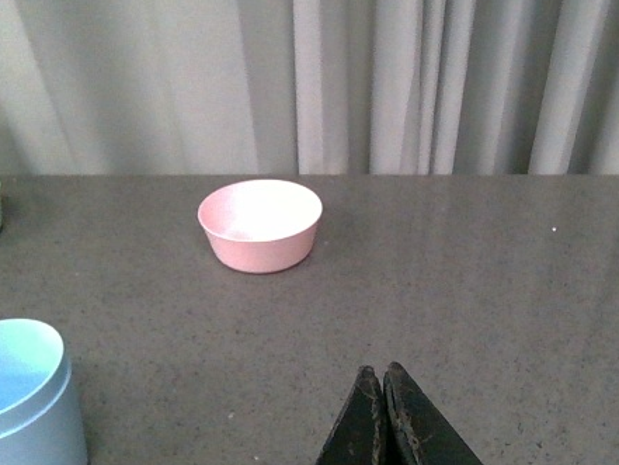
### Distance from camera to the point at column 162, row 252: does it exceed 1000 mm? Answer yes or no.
no

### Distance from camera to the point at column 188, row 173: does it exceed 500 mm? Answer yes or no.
yes

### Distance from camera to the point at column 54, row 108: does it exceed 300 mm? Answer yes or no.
yes

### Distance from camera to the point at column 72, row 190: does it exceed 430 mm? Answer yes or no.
yes

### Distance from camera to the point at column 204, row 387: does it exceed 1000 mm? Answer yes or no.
no

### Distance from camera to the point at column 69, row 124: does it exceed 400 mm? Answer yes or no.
yes

